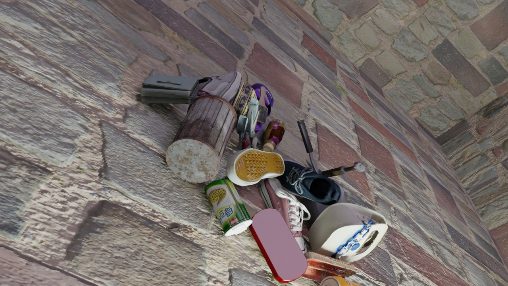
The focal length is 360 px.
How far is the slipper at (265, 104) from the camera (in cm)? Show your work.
Opposite edges: (254, 83), (258, 131)
Physical size across the view: about 15.9 cm
Size in pixels = sqrt((258 - 254)^2 + (131 - 83)^2) = 48 px
Depth = focal length * physical size / size in pixels = 360 * 15.9 / 48 = 119.2 cm
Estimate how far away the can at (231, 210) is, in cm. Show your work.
Opposite edges: (214, 180), (241, 232)
Physical size across the view: about 13.3 cm
Size in pixels = sqrt((241 - 214)^2 + (232 - 180)^2) = 59 px
Depth = focal length * physical size / size in pixels = 360 * 13.3 / 59 = 81.2 cm
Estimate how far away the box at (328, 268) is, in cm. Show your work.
Opposite edges: (304, 255), (355, 270)
Physical size across the view: about 13.4 cm
Size in pixels = sqrt((355 - 304)^2 + (270 - 255)^2) = 53 px
Depth = focal length * physical size / size in pixels = 360 * 13.4 / 53 = 91.0 cm
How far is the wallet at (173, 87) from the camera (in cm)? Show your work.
Opposite edges: (141, 88), (198, 90)
Physical size across the view: about 14.3 cm
Size in pixels = sqrt((198 - 141)^2 + (90 - 88)^2) = 57 px
Depth = focal length * physical size / size in pixels = 360 * 14.3 / 57 = 90.3 cm
